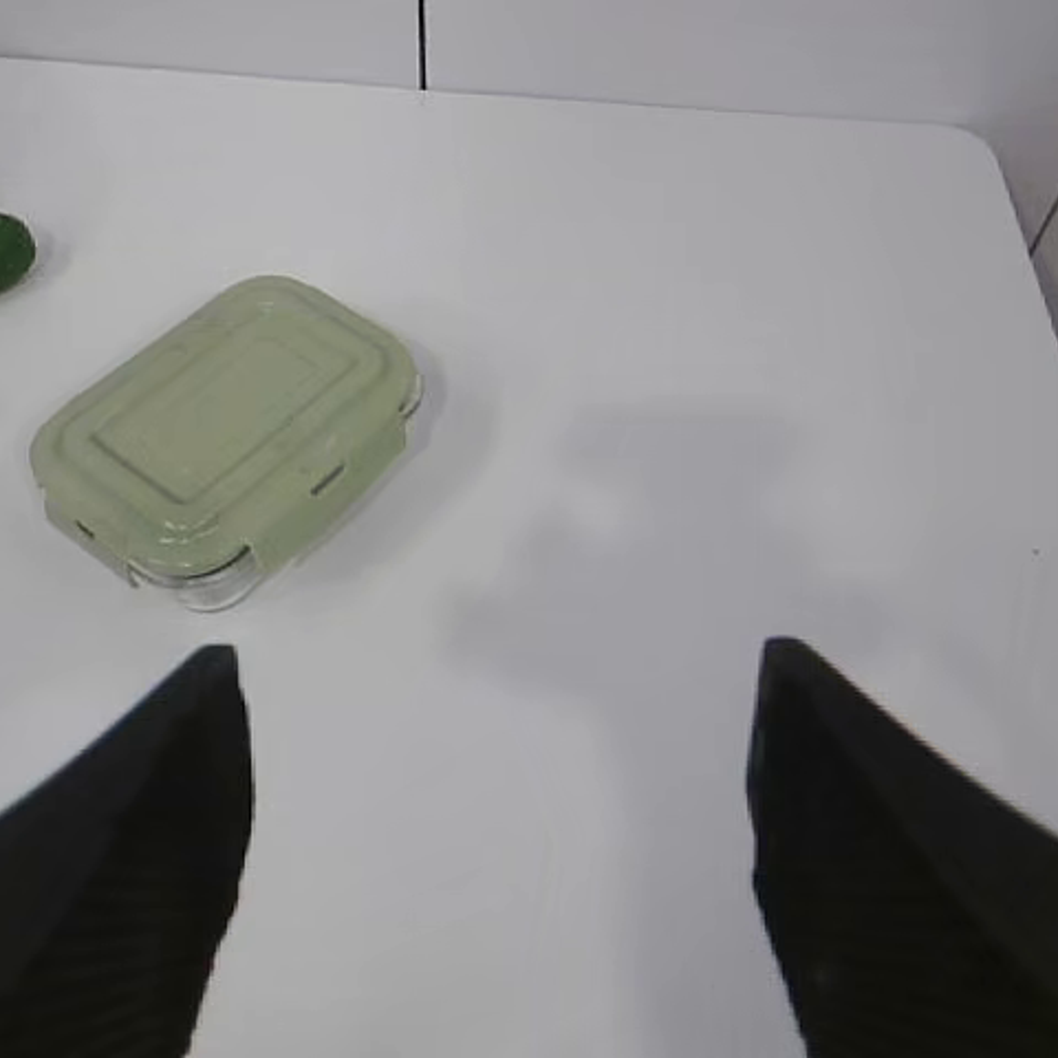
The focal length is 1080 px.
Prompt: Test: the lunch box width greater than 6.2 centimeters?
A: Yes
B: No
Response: A

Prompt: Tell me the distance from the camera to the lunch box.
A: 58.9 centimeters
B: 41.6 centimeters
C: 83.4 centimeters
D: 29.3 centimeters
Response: B

